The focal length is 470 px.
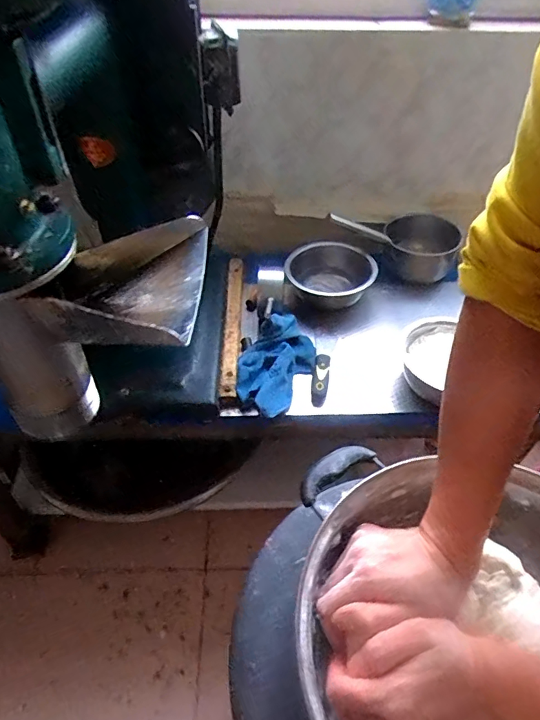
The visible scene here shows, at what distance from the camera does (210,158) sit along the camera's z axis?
0.848m

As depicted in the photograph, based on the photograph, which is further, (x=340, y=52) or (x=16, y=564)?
(x=16, y=564)

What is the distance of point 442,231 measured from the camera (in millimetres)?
1069

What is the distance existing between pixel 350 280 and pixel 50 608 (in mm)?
961

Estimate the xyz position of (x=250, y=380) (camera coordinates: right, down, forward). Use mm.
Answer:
(-33, 34, 792)

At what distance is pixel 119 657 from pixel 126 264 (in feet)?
2.926

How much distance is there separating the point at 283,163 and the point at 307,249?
183 mm

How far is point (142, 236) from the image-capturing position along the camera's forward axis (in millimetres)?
442

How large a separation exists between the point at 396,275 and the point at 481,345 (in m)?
0.715

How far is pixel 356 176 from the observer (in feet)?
3.187

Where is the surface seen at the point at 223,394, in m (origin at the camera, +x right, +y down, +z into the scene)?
(-0.078, 0.058, 0.788)

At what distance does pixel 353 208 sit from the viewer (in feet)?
3.288

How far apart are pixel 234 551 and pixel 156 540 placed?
0.632 feet

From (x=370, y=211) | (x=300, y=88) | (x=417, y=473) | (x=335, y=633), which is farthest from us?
(x=370, y=211)

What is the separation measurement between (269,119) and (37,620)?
112.6cm

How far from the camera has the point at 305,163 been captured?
934mm

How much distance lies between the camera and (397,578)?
1.086ft

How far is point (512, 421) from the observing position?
1.091 feet

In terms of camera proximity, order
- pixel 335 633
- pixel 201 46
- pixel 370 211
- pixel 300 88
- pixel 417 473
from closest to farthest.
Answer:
pixel 335 633, pixel 417 473, pixel 201 46, pixel 300 88, pixel 370 211

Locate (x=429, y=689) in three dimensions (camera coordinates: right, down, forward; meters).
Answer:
(0.099, 0.204, 0.290)

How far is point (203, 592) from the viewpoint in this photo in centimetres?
107.8

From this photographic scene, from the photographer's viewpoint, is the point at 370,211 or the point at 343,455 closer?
the point at 343,455

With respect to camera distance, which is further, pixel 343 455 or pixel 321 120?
pixel 321 120
